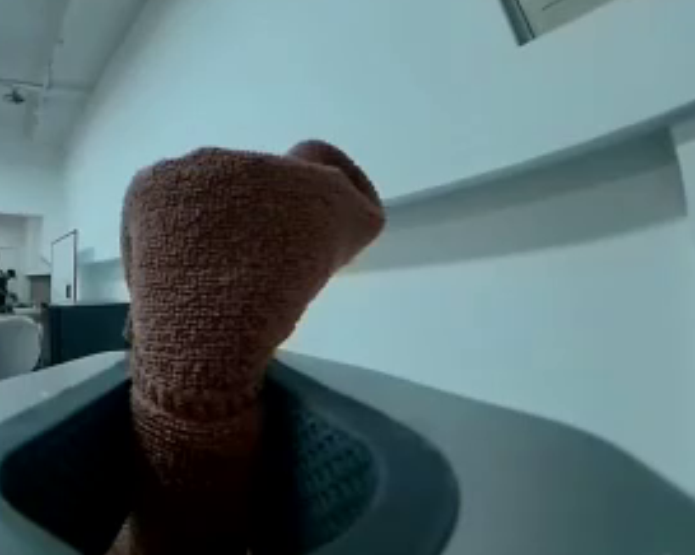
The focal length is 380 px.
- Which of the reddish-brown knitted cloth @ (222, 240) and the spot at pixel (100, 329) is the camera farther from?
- the spot at pixel (100, 329)
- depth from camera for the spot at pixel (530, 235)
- roughly 85.5 centimeters
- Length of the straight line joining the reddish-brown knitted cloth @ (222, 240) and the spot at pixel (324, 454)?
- roughly 4.8 centimeters
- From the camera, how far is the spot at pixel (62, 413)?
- roughly 6.2 centimeters
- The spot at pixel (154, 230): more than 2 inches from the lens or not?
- yes
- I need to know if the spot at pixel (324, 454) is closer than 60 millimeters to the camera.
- no
